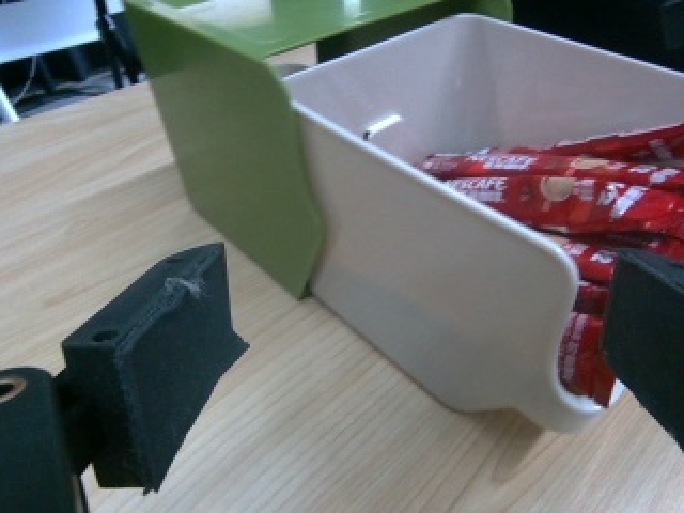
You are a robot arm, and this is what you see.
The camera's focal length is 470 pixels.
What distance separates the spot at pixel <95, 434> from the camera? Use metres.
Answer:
about 0.067 metres
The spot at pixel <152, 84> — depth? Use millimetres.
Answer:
about 258 millimetres
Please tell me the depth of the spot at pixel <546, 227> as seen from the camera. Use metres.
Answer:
about 0.184 metres
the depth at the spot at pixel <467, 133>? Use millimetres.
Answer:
about 268 millimetres
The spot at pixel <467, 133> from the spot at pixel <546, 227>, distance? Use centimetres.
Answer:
about 10.4 centimetres
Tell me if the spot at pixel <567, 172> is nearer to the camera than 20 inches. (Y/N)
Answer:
Y
